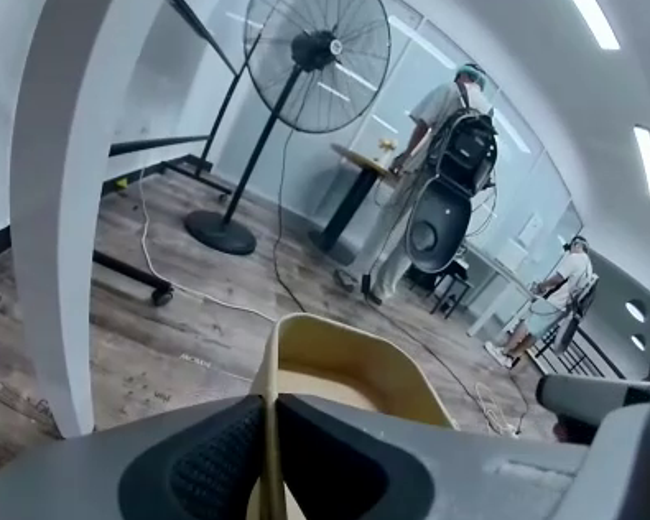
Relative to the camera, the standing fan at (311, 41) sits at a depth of 0.88 meters.
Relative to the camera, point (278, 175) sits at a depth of 2.35 meters.
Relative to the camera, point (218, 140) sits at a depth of 2.06 meters.
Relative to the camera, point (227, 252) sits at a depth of 1.13 meters.
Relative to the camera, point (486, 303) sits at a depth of 3.71 meters.
